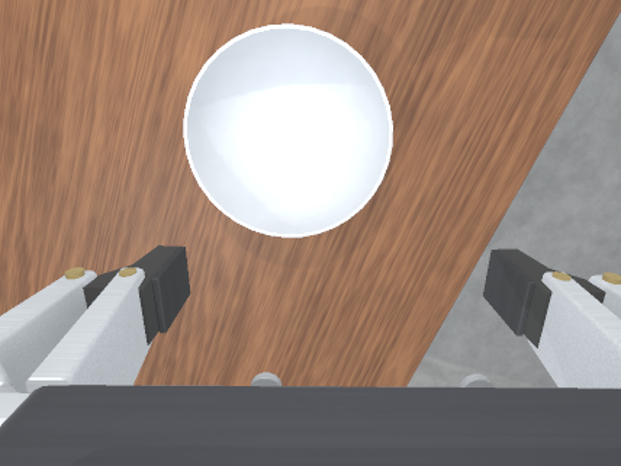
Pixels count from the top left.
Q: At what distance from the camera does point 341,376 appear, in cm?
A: 44.4 cm
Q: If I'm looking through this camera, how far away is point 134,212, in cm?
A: 37.4 cm
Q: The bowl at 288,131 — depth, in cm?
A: 33.3 cm
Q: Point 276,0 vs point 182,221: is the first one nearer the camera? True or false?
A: True
